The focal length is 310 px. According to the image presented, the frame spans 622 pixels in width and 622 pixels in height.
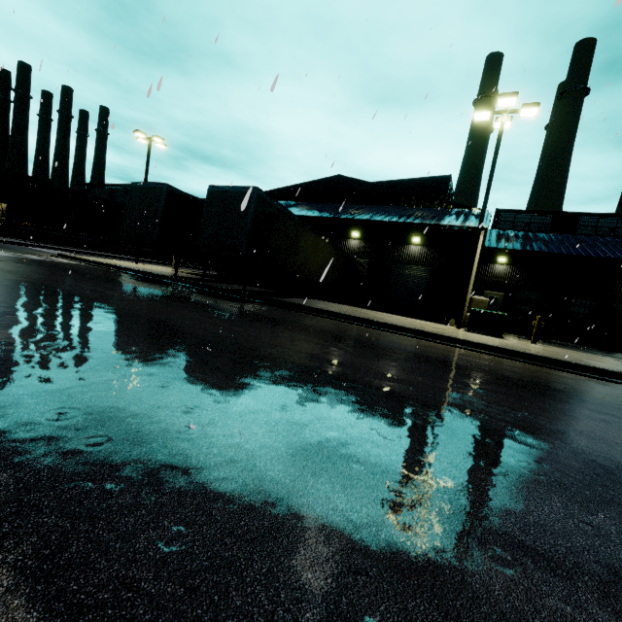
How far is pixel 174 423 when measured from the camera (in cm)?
265

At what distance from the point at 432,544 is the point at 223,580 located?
118 cm

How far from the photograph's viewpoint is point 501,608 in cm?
149

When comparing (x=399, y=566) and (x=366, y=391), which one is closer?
(x=399, y=566)

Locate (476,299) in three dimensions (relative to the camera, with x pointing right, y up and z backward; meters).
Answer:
(9.45, 0.64, -17.73)

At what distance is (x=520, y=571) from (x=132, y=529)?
6.87ft

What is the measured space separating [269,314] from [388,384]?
21.0 feet

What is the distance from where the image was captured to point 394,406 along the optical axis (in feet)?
12.8

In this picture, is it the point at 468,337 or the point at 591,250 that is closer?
the point at 468,337

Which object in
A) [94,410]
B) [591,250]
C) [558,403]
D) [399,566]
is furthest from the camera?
[591,250]

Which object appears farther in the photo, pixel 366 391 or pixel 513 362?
pixel 513 362

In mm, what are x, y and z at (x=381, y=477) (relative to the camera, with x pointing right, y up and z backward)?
(537, -1271, -2371)

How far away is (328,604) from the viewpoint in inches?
54.1

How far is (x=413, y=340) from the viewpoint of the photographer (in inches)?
397

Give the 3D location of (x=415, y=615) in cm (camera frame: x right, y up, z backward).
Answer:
(47, -136, -139)

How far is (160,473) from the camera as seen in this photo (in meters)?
2.01

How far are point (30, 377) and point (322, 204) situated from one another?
2591cm

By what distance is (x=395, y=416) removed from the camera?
142 inches

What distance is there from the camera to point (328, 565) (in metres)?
1.56

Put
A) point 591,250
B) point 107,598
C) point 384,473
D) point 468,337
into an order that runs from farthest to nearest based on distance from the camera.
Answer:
1. point 591,250
2. point 468,337
3. point 384,473
4. point 107,598

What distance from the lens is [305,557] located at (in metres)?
1.58

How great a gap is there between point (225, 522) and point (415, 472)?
1.54m

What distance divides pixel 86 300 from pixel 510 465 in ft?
28.7
